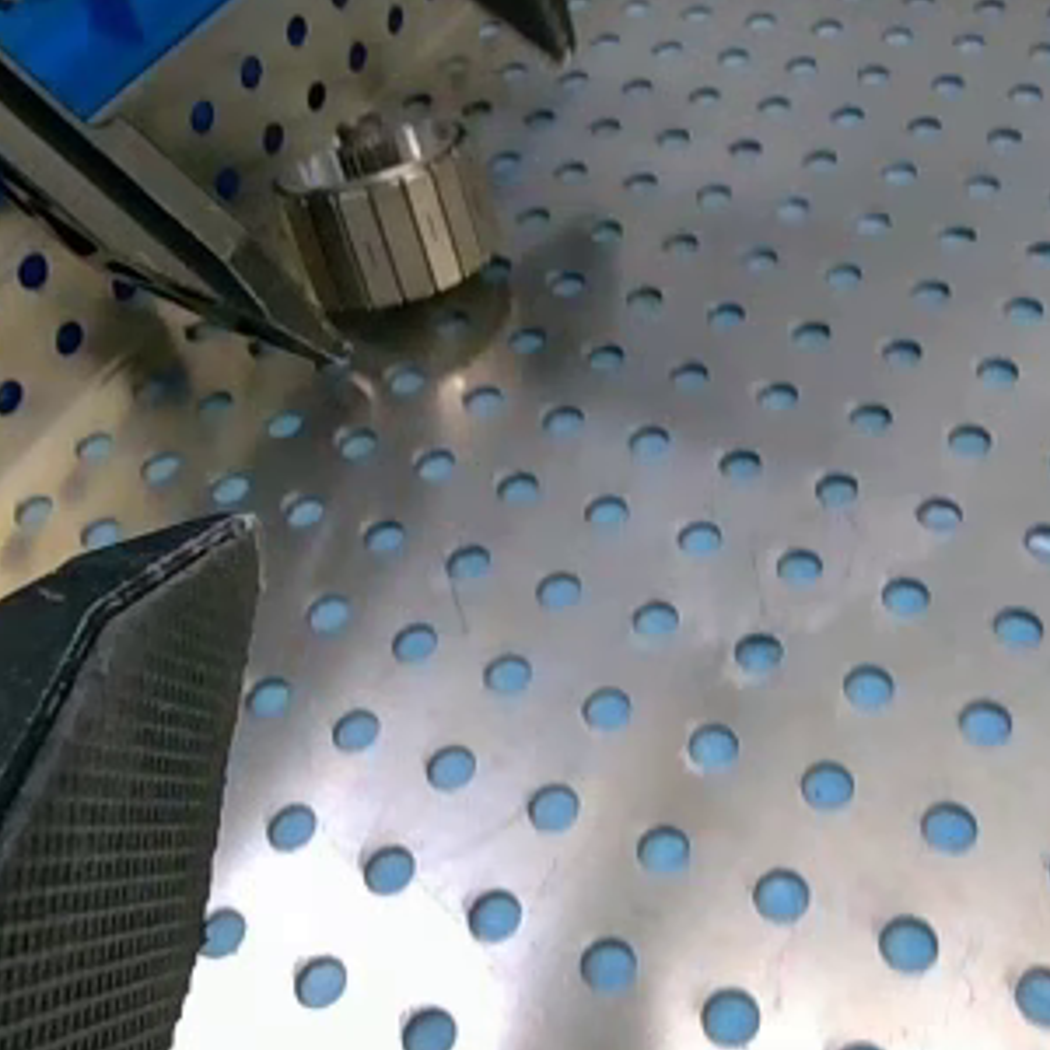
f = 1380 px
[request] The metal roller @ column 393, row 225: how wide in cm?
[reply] 3.3 centimeters
